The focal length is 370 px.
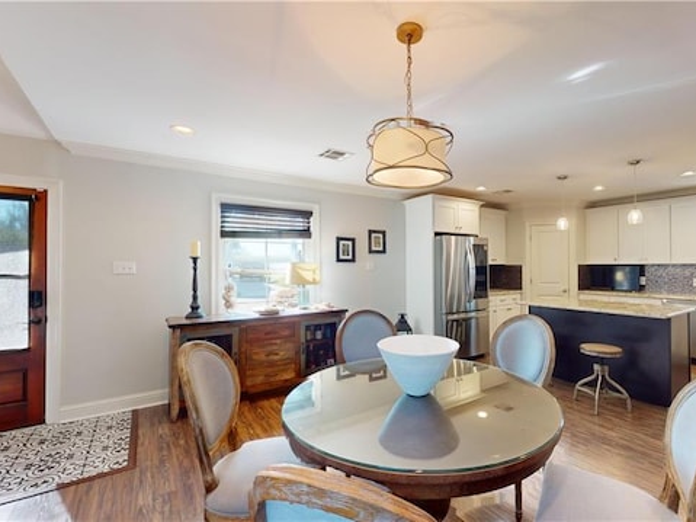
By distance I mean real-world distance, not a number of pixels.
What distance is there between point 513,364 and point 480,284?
9.57ft

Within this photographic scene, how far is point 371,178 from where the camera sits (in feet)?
5.69

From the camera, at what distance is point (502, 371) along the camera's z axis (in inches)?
77.2

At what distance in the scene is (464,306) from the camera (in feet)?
15.8

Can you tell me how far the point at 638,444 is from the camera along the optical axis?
94.1 inches

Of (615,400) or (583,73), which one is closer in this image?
(583,73)

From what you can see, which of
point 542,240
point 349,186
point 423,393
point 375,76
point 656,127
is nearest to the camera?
point 423,393

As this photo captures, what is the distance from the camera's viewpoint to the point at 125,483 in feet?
7.69

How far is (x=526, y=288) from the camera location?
5.64m

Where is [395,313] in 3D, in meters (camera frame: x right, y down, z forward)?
(0.70, 0.73, 5.07)

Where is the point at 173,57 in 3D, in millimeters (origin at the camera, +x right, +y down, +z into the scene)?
(-842, -1006, 1935)

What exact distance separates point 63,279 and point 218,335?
4.26 feet

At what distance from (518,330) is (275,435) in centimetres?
197

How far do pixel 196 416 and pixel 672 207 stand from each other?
5.95 meters

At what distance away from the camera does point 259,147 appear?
329 cm

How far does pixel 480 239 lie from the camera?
511 cm

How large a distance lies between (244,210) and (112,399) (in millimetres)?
2092

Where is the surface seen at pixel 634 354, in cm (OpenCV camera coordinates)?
(273, 89, 317)

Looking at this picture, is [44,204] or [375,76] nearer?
[375,76]

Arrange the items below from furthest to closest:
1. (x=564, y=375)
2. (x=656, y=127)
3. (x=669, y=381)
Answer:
1. (x=564, y=375)
2. (x=669, y=381)
3. (x=656, y=127)

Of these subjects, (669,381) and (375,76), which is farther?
(669,381)

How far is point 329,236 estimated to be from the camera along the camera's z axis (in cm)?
458

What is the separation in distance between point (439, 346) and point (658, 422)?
2.53 metres
